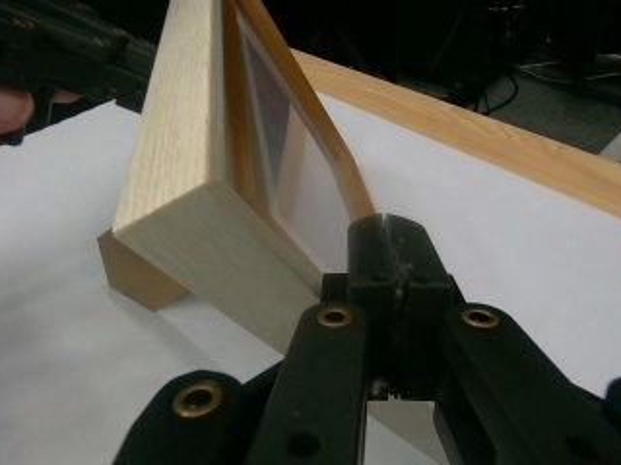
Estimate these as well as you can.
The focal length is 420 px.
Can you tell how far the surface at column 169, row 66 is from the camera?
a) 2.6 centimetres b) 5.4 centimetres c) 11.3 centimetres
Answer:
c
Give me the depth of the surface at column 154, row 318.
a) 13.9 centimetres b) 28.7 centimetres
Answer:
b
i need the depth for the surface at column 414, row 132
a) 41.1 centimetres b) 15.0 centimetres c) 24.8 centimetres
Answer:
a
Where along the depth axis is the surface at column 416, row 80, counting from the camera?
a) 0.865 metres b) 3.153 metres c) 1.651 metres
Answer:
c
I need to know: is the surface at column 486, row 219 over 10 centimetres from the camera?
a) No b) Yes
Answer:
b
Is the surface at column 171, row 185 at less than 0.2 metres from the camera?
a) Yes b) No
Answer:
a
